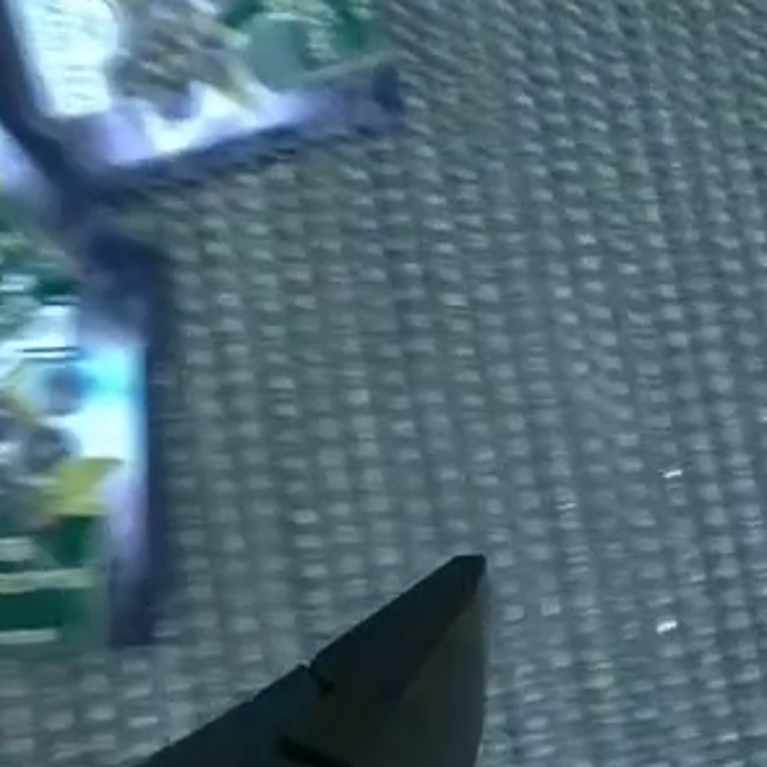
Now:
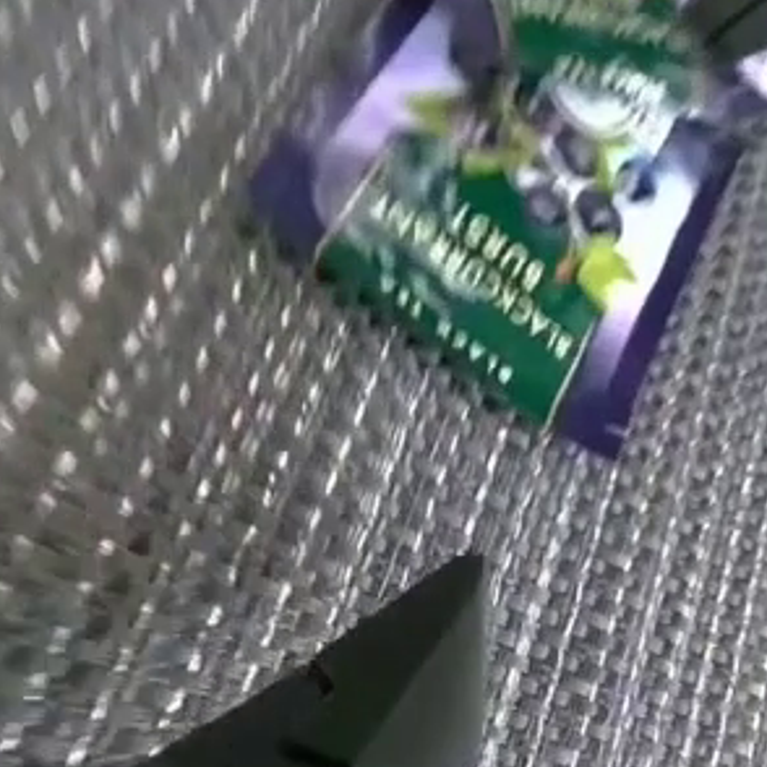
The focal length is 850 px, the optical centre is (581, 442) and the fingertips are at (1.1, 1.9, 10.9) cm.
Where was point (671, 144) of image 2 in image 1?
[86, 315]
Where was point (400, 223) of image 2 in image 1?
out of view
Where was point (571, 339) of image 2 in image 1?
[89, 561]
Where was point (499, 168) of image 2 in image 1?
out of view
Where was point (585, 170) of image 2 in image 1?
[9, 424]
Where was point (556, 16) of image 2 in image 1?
out of view
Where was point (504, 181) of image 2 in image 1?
out of view
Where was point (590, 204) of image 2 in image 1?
[31, 449]
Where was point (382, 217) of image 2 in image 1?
out of view
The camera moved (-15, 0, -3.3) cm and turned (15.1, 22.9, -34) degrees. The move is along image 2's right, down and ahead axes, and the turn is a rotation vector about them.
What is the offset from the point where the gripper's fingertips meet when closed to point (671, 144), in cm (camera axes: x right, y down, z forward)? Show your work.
In image 1: (86, 315)
Lens distortion: small
Corrected for the turn = (86, 315) rotated by (-15.1, -22.9, 34) degrees = (-300, 74)
Shift in x = -300 − 671 = -971 px
Pixels from centre = -300 − 581 = -881 px
Depth = (focal length × move right − pixels from centre × move ahead) ÷ shift = (850 × (-15) − (-881) × (-3.3)) ÷ (-971) = (-12750 − 2907.3) ÷ (-971) = -15657.3 ÷ (-971) = 16.1 cm
Right of the camera = (x − centre x) × depth ÷ focal length = (671 − 581) × 16.1 ÷ 850 = 1.7 cm
Down from the camera = (y − centre y) × depth ÷ focal length = (144 − 442) × 16.1 ÷ 850 = -5.6 cm
Offset = (right, down, depth) − fingertips = (1.7, -5.6, 16.1) − (1.1, 1.9, 10.9) = (0.6, -7.5, 5.2) cm
Between the fingers? no
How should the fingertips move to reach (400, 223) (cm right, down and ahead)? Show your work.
In image 1: out of view, so can't triangulate
Depth by eye ≈ 12.5 cm
Right of the camera = (x − centre x) × depth ÷ focal length = (400 − 581) × 12.5 ÷ 850 = -2.7 cm
Down from the camera = (y − centre y) × depth ÷ focal length = (223 − 442) × 12.5 ÷ 850 = -3.2 cm
Offset = (right, down, depth) − fingertips = (-2.7, -3.2, 12.5) − (1.1, 1.9, 10.9) = (-3.8, -5.1, 1.6) cm
Between the fingers? no
